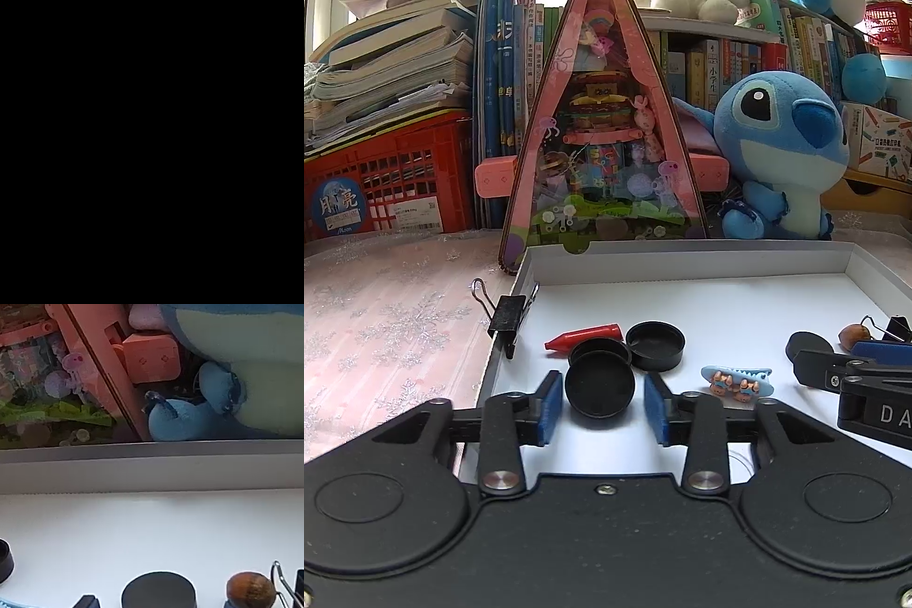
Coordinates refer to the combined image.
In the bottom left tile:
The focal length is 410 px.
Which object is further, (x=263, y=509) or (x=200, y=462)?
(x=200, y=462)

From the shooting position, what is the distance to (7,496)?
29.1 centimetres

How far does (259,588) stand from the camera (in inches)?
6.42

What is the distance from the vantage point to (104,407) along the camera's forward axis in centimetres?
29.5

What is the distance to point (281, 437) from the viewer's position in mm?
258

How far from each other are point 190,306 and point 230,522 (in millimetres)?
136

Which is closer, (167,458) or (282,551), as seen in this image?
(282,551)

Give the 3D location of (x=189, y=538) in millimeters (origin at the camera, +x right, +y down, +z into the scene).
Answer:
(20, 44, 222)

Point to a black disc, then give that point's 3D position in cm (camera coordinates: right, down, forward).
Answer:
(159, 601), at (0.3, 6.2, 17.3)

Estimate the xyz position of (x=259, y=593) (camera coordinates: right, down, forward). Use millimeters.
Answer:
(44, 56, 162)

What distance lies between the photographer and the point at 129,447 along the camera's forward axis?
27.0 cm

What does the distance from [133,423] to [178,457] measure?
0.048m

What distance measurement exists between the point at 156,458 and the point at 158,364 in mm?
76

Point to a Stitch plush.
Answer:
(262,315)

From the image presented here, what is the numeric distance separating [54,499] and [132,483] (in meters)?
0.055

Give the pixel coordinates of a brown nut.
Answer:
(250,591)

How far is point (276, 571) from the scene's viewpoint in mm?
189

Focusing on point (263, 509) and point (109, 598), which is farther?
point (263, 509)

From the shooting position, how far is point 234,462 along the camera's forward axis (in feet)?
0.828

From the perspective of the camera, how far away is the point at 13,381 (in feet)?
1.009
